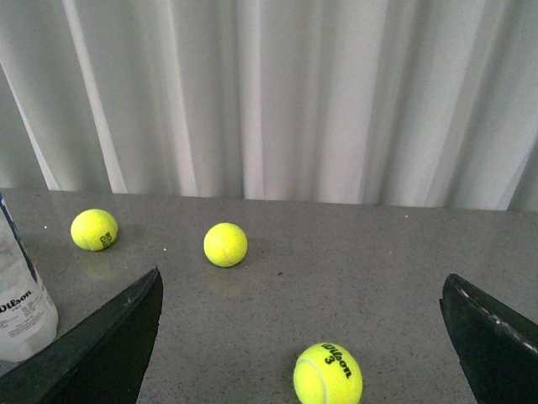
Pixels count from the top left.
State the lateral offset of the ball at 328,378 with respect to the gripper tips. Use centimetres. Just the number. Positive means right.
4.6

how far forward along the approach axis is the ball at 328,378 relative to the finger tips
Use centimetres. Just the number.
10.9

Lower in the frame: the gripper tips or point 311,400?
point 311,400

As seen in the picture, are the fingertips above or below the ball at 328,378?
above

